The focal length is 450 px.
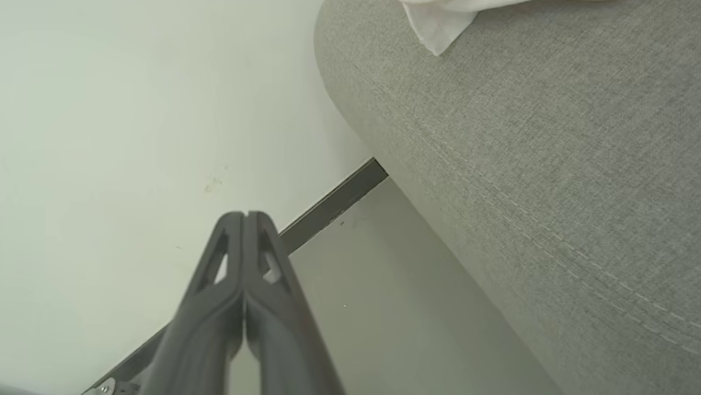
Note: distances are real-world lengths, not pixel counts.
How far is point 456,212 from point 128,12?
453 mm

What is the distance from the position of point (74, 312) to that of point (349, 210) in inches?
20.68

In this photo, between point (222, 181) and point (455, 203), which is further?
point (222, 181)

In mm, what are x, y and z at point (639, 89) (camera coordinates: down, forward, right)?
(-43, 203, 116)

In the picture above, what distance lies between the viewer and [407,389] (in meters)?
0.555

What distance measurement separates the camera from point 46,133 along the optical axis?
54.4 cm

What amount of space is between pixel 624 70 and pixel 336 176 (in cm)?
54.5

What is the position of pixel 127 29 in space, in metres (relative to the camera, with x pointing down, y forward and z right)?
(-0.206, 0.510, -0.267)

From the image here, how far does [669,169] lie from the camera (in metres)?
0.187

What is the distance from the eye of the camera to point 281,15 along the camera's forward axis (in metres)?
0.564

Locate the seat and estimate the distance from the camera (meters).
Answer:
(595, 150), 0.208 meters

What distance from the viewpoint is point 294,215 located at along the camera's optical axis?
2.491 ft

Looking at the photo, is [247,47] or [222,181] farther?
[222,181]

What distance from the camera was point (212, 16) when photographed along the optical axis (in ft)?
1.756

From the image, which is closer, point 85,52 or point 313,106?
point 85,52

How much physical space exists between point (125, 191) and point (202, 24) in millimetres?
272

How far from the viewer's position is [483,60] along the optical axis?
0.269 m

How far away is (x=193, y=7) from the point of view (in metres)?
0.523
